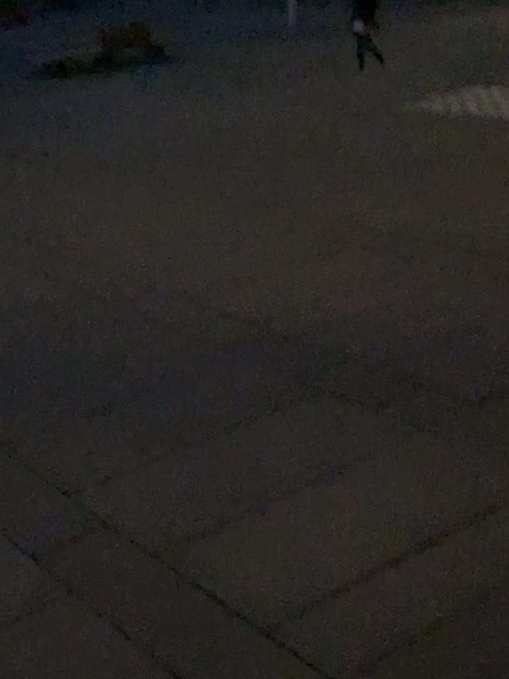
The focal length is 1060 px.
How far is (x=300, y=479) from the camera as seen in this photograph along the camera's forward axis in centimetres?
492

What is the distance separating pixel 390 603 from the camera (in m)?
4.09

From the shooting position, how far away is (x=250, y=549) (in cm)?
449

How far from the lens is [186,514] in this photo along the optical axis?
4730 mm

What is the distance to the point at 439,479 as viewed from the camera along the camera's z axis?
4.93m

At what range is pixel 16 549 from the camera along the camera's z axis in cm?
458
